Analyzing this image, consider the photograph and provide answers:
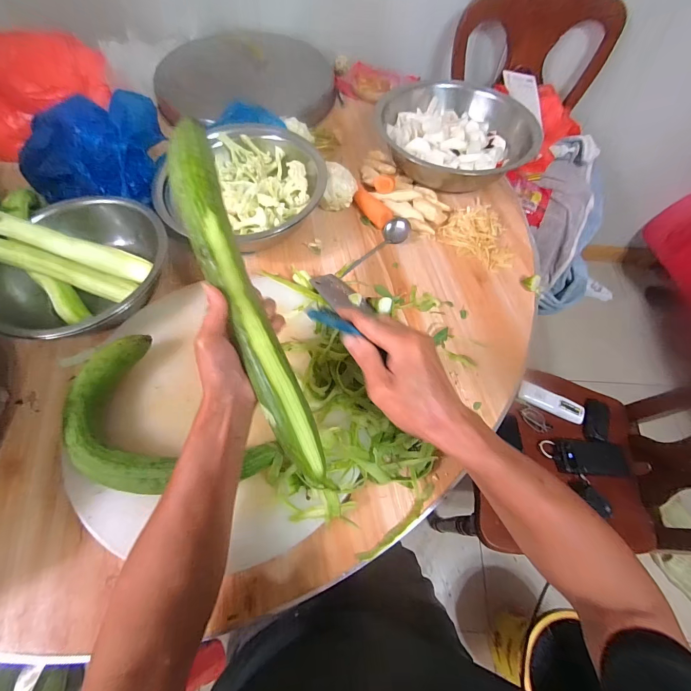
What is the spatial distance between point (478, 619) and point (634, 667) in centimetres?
37.3

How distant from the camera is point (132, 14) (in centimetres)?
89.4

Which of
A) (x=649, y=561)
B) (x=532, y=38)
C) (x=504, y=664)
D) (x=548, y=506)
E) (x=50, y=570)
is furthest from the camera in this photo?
(x=649, y=561)

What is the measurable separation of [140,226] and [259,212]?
0.224 metres

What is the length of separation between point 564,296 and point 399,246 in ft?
2.080

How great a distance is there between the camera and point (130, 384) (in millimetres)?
468

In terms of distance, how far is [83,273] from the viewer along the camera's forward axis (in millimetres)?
539

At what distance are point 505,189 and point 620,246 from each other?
105.0 cm

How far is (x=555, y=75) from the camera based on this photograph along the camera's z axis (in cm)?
96.3

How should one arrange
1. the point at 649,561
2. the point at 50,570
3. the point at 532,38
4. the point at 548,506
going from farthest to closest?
1. the point at 649,561
2. the point at 532,38
3. the point at 50,570
4. the point at 548,506

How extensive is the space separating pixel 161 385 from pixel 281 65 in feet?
2.592

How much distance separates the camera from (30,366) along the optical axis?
0.515 metres

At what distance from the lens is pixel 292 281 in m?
0.598

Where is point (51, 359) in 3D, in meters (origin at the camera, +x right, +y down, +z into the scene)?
(-0.460, 0.022, 0.533)

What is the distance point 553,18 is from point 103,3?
1176mm

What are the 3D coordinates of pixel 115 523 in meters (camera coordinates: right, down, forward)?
(-0.279, 0.216, 0.413)

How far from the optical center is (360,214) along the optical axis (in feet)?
2.253

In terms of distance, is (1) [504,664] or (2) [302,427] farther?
(1) [504,664]

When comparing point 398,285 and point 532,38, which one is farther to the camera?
point 532,38

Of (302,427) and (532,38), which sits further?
(532,38)

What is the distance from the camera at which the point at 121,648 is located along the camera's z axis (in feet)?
0.895

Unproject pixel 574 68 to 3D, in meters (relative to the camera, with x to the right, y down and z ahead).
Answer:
(0.622, -0.754, 0.926)

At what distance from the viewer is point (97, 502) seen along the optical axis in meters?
0.418
